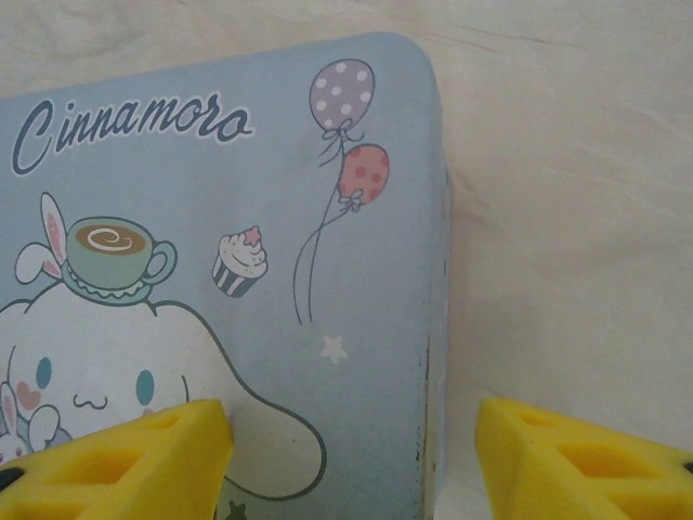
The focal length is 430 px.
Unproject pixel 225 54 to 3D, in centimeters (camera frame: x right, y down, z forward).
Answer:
(-5.6, -9.9, 20.3)

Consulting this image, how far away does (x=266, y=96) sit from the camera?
0.094m

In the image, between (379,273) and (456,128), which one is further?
(456,128)

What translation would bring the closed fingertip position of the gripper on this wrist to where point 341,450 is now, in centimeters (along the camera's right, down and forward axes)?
(-0.1, 0.2, -1.0)

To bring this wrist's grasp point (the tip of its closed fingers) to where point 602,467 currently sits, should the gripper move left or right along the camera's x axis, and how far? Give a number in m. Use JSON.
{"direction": "right", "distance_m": 0.043}

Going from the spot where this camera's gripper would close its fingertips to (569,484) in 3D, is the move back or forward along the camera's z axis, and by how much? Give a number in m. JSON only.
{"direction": "back", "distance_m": 0.035}

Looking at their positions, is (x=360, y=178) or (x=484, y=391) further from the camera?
(x=484, y=391)

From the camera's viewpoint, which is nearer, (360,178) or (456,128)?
(360,178)

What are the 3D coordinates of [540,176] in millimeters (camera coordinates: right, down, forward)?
(70, -30, 149)

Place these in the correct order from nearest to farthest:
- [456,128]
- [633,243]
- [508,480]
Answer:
[508,480] < [633,243] < [456,128]

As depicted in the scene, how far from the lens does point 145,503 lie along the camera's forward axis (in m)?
0.061

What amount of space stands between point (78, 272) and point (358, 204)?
71mm

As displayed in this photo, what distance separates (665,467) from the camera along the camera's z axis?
0.203 feet

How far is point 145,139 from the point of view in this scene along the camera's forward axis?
0.101 meters

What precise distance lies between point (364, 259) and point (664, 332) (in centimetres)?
10.8

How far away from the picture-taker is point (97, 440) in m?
0.073

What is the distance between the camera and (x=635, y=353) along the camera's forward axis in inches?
5.20

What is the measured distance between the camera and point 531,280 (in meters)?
0.145

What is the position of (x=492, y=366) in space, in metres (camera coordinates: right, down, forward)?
(0.052, 0.036, 0.145)

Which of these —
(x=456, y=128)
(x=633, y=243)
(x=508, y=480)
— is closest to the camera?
(x=508, y=480)

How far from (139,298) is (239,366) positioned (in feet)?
0.097

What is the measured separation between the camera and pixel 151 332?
96 mm

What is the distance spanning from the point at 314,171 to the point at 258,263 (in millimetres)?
23

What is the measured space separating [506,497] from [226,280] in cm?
7.0

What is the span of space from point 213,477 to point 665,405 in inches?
5.15

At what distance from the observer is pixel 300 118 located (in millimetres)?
91

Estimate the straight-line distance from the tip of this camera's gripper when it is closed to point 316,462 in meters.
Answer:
0.012
